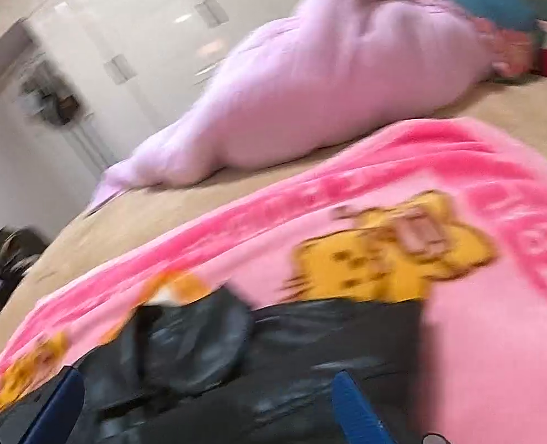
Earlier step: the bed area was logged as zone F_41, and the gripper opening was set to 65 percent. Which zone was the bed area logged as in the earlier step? Zone F_41
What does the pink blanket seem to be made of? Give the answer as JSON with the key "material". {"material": "soft fleece or plush fabric"}
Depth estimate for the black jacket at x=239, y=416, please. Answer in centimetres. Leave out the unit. 19.8
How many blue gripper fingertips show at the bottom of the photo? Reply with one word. Two
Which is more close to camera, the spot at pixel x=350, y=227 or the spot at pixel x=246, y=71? spot at pixel x=350, y=227
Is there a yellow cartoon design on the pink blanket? Yes, the pink blanket has a yellow cartoon design on it.
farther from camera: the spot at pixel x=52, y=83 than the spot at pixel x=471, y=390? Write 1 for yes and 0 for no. 1
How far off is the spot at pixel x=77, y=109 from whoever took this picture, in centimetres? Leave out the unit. 270.3
